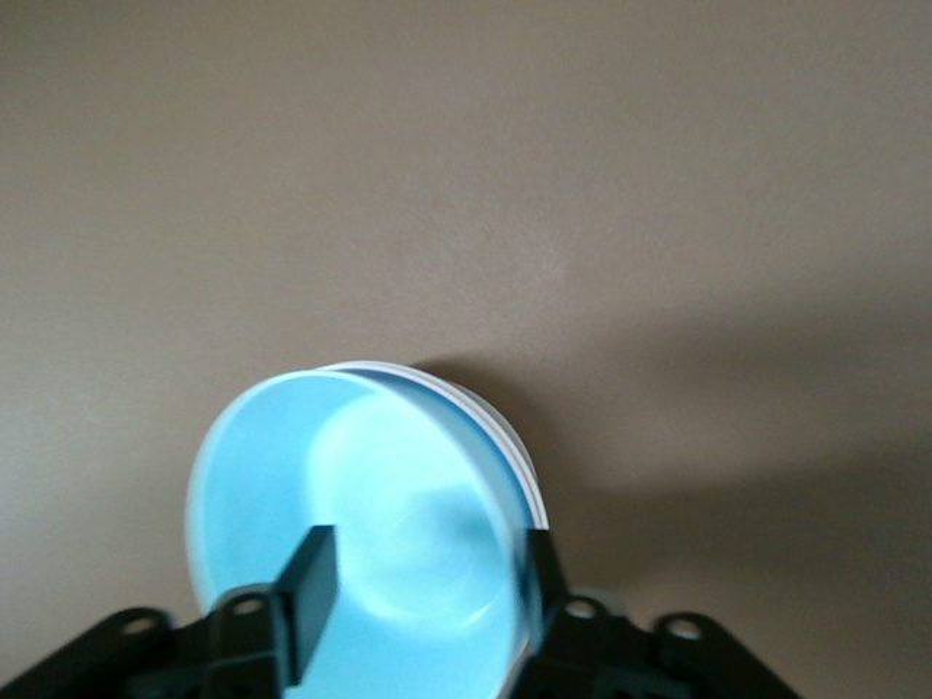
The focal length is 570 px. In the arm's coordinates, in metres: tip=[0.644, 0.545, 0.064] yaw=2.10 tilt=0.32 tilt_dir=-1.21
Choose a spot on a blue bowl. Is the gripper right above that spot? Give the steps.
Blue bowl: at (376, 450)
Going straight down, the gripper lands at: (477, 507)
Offset right in the picture ≈ -0.040 m
Offset up in the picture ≈ 0.019 m
Picture right, in the arm's axes = (cos(yaw), sin(yaw)) = (cos(2.10), sin(2.10)) = (-0.505, 0.863)
Picture up, in the arm's axes = (-sin(yaw), cos(yaw)) = (-0.863, -0.505)
Move = offset right × picture right + offset up × picture up = -0.040 × (-0.505, 0.863) + 0.019 × (-0.863, -0.505) = (0.004, -0.044) m
New position = tip + move = (0.644, 0.545) + (0.004, -0.044) = (0.648, 0.501) m
Length of the move = √(0.004² + (-0.044)²) = 0.044 m
Lined up (within 0.02 m)? 0.044 ≥ 0.02, so no
